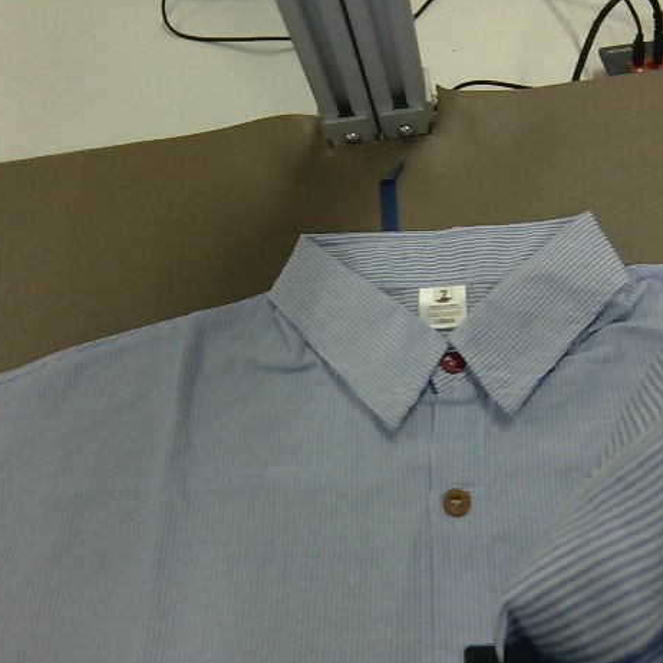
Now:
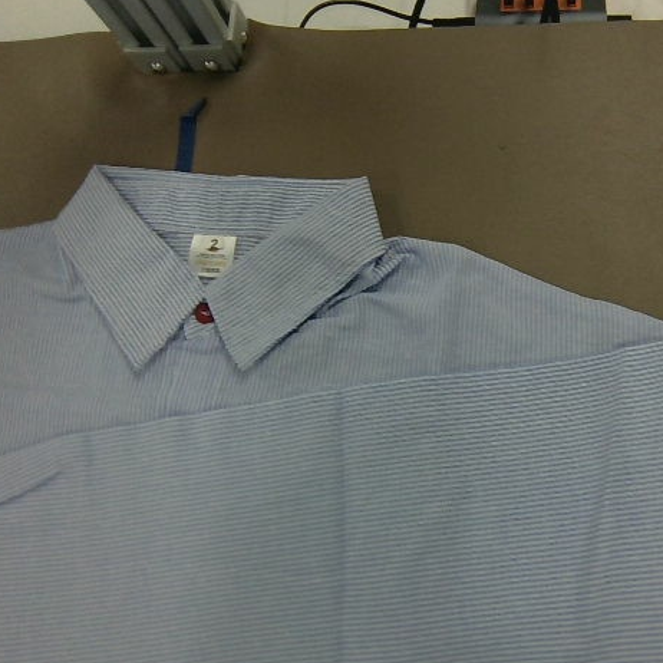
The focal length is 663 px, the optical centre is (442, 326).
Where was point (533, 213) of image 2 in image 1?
out of view
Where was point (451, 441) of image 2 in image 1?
out of view
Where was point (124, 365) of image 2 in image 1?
[373, 428]
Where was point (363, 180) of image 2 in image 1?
[588, 214]
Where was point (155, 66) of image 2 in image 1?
[350, 136]
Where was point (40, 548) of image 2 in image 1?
[315, 648]
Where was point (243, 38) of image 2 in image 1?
[434, 101]
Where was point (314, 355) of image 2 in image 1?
[580, 391]
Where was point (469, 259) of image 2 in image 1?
out of view
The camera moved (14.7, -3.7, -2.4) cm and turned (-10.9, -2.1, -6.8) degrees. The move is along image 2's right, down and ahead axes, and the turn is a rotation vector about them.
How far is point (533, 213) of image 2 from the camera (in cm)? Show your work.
Same point in image 1: out of view, so can't triangulate
Depth ≈ 36.0 cm
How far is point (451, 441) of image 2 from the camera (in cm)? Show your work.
Same point in image 1: out of view, so can't triangulate
Depth ≈ 33.5 cm
